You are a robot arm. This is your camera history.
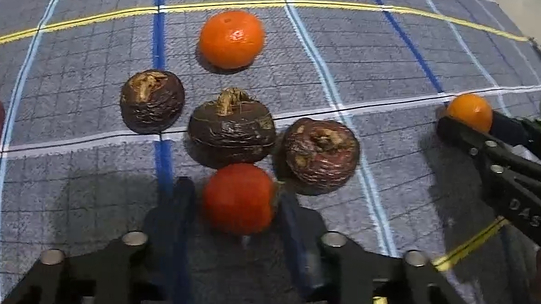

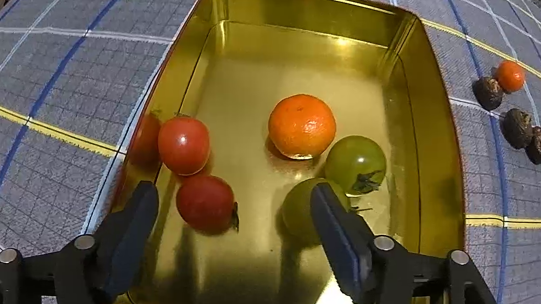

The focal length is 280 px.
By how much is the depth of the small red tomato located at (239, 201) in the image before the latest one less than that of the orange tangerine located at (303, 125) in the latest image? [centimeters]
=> 5.1 cm.
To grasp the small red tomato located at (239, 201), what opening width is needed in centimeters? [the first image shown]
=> 2.9 cm.
